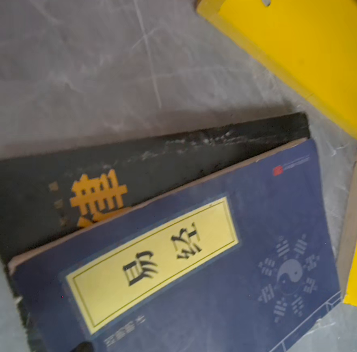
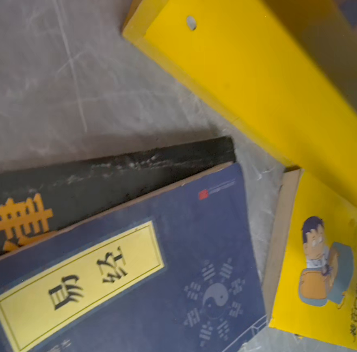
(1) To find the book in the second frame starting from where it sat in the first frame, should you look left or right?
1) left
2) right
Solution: 1
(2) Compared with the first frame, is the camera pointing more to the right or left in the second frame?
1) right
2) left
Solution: 1
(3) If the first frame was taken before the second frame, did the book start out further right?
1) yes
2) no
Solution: 1
